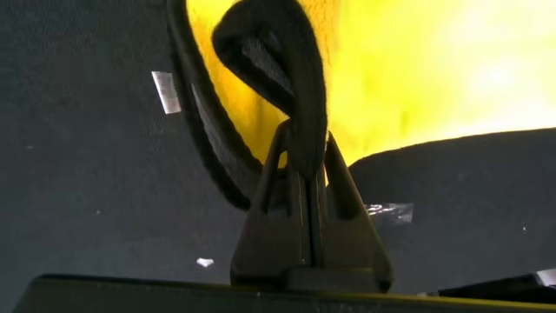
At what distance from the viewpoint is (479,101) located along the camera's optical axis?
0.206 metres

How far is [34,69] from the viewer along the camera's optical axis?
182 millimetres

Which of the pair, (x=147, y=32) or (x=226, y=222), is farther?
(x=226, y=222)

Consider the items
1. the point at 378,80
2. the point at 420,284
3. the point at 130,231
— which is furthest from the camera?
the point at 420,284

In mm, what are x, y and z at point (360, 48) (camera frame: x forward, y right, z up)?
(185, 58, 71)

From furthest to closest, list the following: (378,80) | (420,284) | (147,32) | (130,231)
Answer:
(420,284) > (130,231) > (378,80) > (147,32)

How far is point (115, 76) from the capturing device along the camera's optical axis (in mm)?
187

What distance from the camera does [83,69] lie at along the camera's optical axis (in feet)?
0.602

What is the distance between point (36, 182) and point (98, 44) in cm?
12.8

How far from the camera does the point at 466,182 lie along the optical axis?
0.254 metres

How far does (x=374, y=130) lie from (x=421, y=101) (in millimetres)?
39

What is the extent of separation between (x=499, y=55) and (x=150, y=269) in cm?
34.5

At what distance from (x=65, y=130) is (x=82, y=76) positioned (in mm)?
45

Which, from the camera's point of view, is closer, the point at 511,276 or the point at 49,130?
the point at 49,130

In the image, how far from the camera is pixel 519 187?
0.859ft

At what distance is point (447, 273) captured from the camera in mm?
319

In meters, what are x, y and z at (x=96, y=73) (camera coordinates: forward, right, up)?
(0.185, -0.117, 0.055)

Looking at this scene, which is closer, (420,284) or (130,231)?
(130,231)

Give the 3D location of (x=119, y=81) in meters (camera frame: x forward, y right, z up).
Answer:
(0.189, -0.104, 0.050)

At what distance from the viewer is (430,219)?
274 mm

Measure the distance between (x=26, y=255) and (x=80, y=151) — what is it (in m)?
0.134

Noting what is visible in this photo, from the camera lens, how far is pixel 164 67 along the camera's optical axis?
187 mm

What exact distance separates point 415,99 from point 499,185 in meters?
0.138
